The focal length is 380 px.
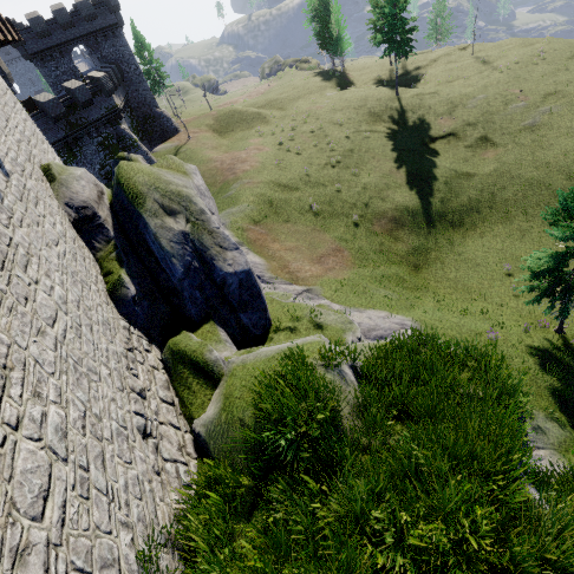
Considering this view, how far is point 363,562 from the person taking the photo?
520cm

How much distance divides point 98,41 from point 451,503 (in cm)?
5208

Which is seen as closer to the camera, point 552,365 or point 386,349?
point 386,349

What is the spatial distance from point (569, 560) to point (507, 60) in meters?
57.4

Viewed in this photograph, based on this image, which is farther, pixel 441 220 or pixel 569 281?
pixel 441 220

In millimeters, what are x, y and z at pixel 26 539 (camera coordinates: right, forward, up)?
(-2463, 3819, -2374)

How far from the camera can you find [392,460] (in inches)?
242

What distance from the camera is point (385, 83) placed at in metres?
52.7

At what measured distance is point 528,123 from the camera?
34951 mm

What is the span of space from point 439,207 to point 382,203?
4.91 metres

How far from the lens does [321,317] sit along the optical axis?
15806 millimetres

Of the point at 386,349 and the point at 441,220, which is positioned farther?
the point at 441,220

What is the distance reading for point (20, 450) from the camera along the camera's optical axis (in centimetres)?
438

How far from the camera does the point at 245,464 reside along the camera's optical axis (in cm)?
769

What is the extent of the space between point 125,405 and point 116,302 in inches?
177

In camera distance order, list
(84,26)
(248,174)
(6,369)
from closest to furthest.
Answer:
(6,369), (248,174), (84,26)

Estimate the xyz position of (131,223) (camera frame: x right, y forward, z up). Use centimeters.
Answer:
(-532, 1304, 222)

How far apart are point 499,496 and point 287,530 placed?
121 inches

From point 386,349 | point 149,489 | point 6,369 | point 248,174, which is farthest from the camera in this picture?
point 248,174

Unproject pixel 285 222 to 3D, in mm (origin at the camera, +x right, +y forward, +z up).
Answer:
(-90, 29070, 5084)

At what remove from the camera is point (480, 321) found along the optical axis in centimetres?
2095

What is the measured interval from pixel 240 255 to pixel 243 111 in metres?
41.7

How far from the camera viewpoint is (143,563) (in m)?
5.22
